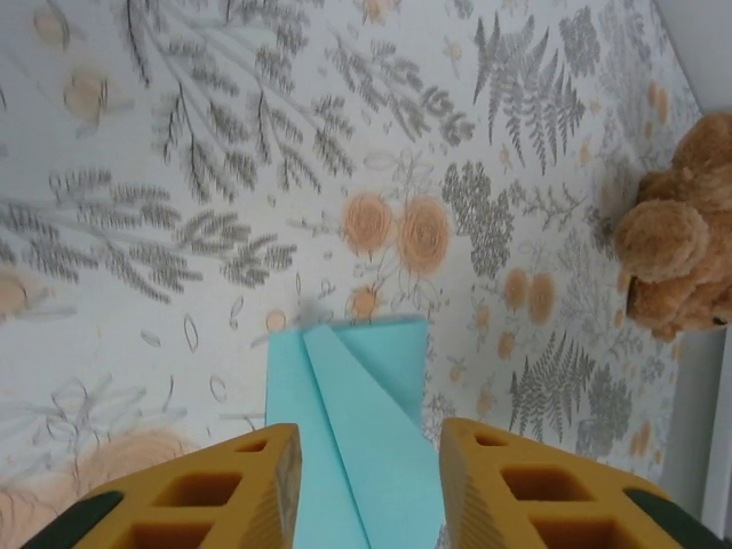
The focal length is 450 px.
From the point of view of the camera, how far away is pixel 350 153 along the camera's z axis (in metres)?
0.204

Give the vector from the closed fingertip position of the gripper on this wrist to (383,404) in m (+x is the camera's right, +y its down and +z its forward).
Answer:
(0.008, 0.023, 0.107)

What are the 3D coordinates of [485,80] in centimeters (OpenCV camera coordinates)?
(7.5, -11.6, 26.8)

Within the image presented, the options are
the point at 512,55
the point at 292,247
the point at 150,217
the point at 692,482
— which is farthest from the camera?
the point at 692,482

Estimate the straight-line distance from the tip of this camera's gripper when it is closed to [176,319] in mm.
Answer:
94

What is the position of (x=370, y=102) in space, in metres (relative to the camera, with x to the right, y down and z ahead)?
(0.004, -0.080, 0.208)

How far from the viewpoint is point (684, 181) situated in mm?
388

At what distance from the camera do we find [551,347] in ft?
1.182

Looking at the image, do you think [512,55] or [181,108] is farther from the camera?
[512,55]

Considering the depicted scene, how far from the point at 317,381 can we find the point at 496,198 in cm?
16.8

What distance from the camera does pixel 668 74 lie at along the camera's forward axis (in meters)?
0.507

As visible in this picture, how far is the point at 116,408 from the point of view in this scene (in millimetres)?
146

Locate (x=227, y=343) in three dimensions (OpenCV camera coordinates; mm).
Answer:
(-51, 26, 171)

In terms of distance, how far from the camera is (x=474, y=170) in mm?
268

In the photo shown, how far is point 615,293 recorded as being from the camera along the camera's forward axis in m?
0.448

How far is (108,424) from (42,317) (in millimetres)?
41

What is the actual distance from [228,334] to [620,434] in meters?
0.495

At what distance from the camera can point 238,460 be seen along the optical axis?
0.074 meters

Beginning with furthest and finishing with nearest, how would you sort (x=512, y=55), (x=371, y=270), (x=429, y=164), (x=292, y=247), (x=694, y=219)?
1. (x=694, y=219)
2. (x=512, y=55)
3. (x=429, y=164)
4. (x=371, y=270)
5. (x=292, y=247)

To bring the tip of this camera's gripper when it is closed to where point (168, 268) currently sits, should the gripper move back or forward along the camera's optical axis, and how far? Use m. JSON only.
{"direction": "forward", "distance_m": 0.060}

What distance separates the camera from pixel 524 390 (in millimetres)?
335

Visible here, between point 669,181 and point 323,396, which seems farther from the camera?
point 669,181

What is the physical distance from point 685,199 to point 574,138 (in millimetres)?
149

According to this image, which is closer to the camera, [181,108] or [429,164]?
[181,108]

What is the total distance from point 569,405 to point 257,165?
351mm

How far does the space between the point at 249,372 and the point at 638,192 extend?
462 millimetres

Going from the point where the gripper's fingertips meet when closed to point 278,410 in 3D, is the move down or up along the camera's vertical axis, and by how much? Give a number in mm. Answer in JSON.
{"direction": "down", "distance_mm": 22}
